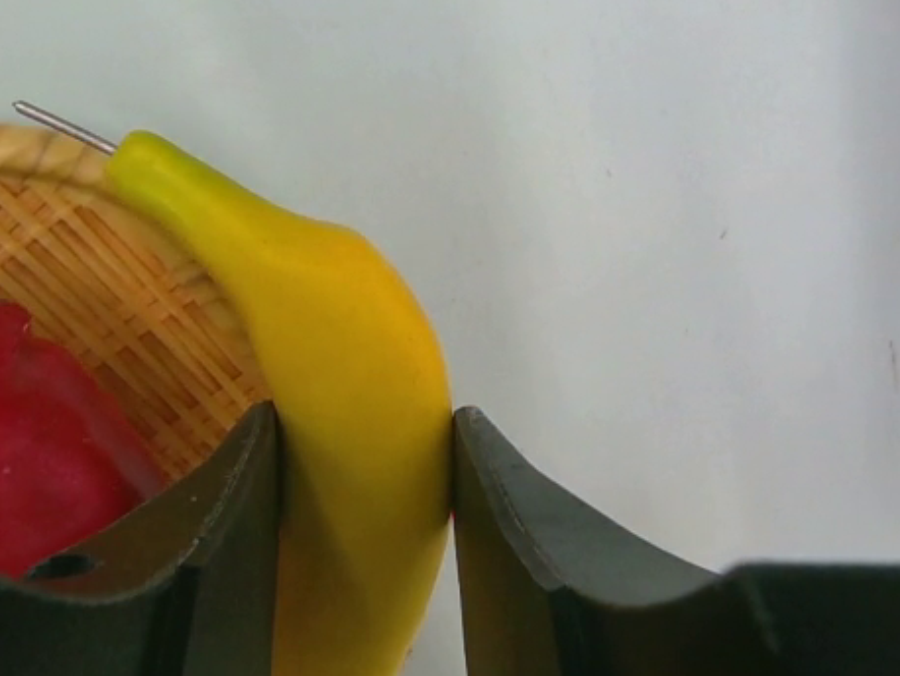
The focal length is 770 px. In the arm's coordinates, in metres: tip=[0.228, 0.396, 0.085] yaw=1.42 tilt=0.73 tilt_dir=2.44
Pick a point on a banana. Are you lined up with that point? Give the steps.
Banana: pixel (346, 344)
Spot straight below the gripper: (368, 423)
Gap right in the image ≈ -0.009 m
Gap up in the image ≈ 0.020 m
Image right, in the arm's axes = (cos(yaw), sin(yaw)) = (cos(1.42), sin(1.42)) = (0.150, 0.989)
Image up, in the arm's axes = (-sin(yaw), cos(yaw)) = (-0.989, 0.150)
Move = gap right × image right + gap up × image up = -0.009 × (0.150, 0.989) + 0.020 × (-0.989, 0.150) = (-0.021, -0.006) m
Target = tip + move = (0.228, 0.396) + (-0.021, -0.006) = (0.207, 0.390) m
Distance to move = √((-0.021)² + (-0.006)²) = 0.022 m
Lined up (within 0.02 m)? 0.022 ≥ 0.02, so no
